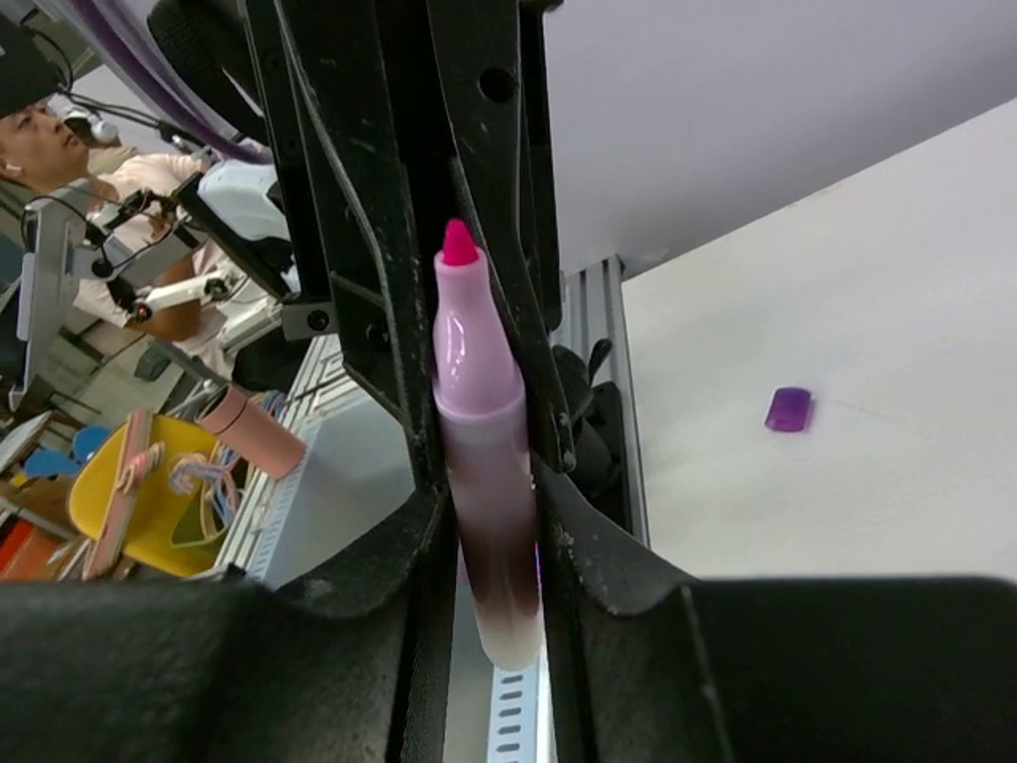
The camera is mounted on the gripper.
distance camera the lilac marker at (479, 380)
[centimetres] Somewhere near 9.1 centimeters.
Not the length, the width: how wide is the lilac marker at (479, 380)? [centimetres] That'd be about 1.4 centimeters.
